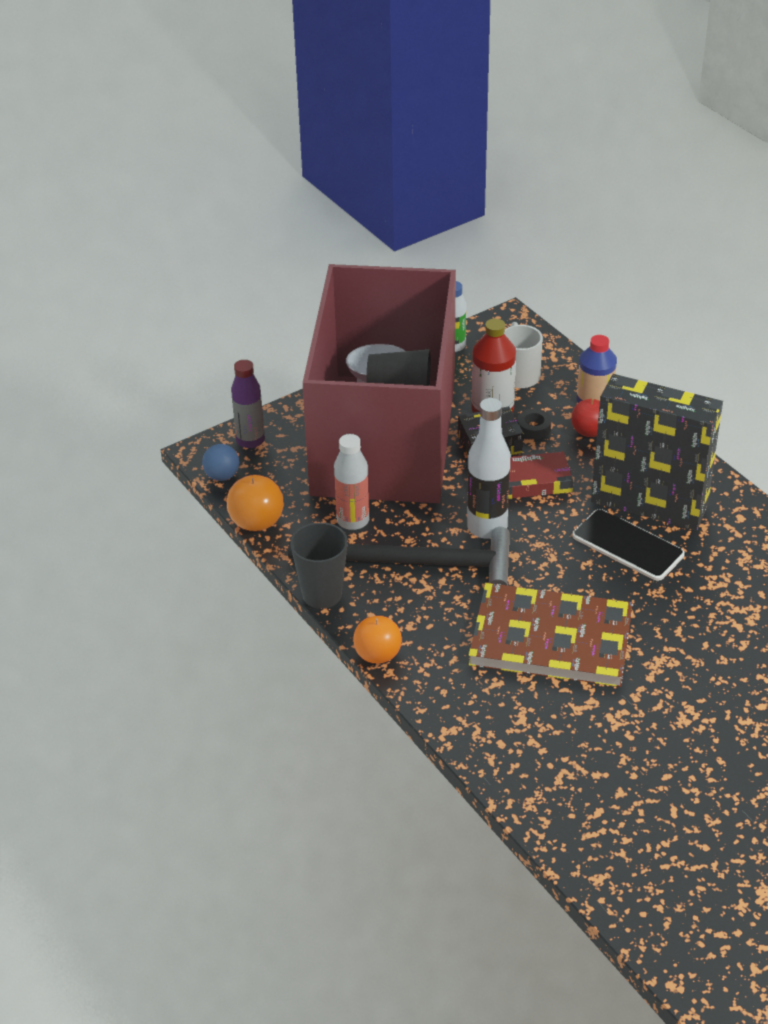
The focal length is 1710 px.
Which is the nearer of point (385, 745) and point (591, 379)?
point (591, 379)

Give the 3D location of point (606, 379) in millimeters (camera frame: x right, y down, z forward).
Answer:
(352, -210, 2707)

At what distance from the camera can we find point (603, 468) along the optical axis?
2.535 meters

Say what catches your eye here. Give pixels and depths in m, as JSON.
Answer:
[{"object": "book", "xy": [551, 634], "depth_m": 2.363}, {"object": "box", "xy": [655, 451], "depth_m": 2.473}]

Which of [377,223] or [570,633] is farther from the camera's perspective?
[377,223]

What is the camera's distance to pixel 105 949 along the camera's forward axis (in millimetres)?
2773

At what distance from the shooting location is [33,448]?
145.56 inches

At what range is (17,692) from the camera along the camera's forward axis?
318.3 centimetres

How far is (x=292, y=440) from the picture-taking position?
8.885ft

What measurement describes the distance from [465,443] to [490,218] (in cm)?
178.0

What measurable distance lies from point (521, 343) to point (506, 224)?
155.8 cm

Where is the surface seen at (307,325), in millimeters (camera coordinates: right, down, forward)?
(-179, -437, 4006)

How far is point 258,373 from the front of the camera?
387.6 centimetres

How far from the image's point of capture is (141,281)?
4149mm

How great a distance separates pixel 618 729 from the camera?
2.262m

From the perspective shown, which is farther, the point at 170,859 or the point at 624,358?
the point at 624,358

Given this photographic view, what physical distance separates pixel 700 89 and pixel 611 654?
2787 millimetres

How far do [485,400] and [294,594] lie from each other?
390 millimetres
